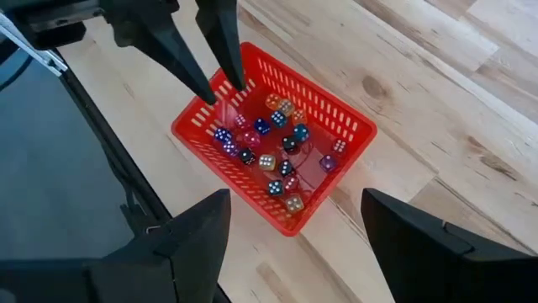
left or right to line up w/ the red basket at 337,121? Right!
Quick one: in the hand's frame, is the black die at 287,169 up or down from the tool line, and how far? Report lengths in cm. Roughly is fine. The gripper should go 5 cm down.
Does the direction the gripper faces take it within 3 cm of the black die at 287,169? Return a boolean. False
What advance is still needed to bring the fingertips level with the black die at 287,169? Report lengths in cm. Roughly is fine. Estimated 15 cm.
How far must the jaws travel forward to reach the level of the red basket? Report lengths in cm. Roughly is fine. 15 cm in the pointing direction.
